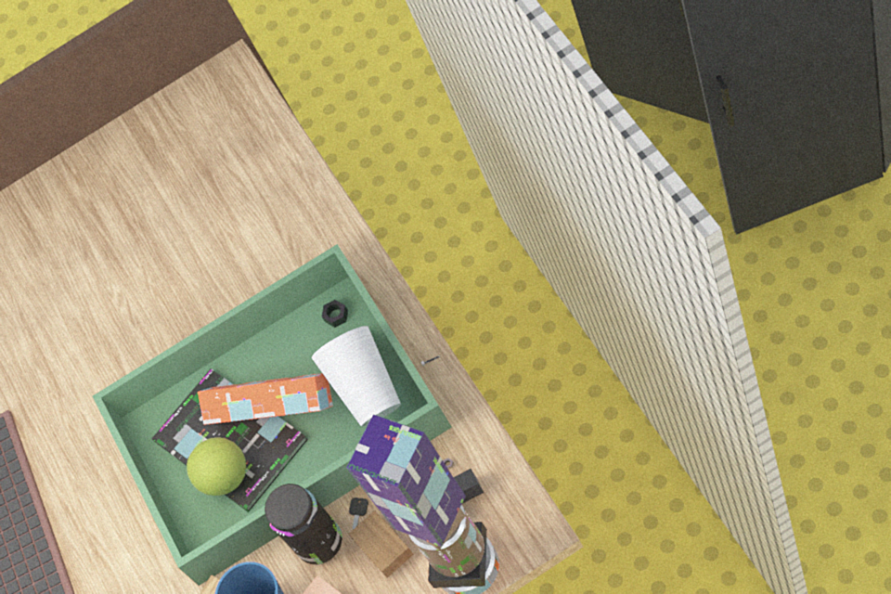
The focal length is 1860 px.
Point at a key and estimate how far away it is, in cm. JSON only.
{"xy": [357, 509], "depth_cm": 248.3}
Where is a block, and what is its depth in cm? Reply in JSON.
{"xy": [469, 484], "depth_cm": 242.6}
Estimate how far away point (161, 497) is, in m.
2.557
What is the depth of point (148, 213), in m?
2.793
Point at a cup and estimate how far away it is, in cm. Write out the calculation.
Location: (358, 374)
Opposite edges: (335, 389), (383, 365)
Apparent size = √((383 − 335)² + (389 − 365)²) = 54 px
Actual size ≈ 7.1 cm
Depth = focal length × actual size ÷ apparent size = 1860 × 7.1 ÷ 54 = 244.6 cm
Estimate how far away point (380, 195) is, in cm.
379.1
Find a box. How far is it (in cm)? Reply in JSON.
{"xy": [406, 480], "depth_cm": 205.9}
